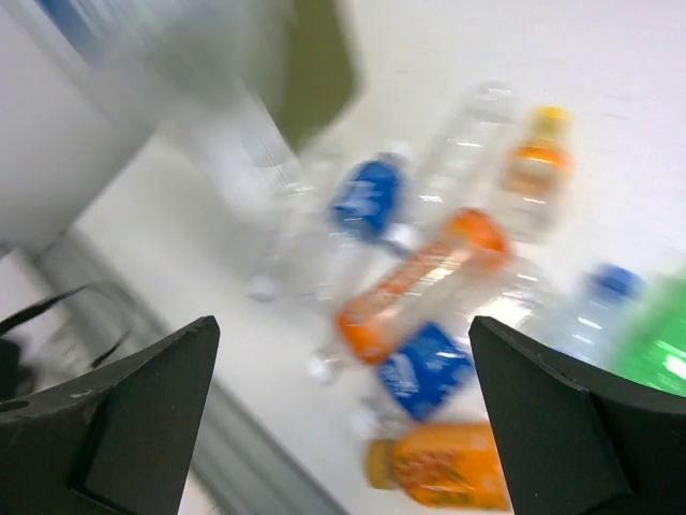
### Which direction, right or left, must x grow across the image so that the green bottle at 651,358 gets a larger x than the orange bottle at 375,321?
Right

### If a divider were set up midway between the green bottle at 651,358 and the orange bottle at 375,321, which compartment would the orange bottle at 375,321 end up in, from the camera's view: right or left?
Left

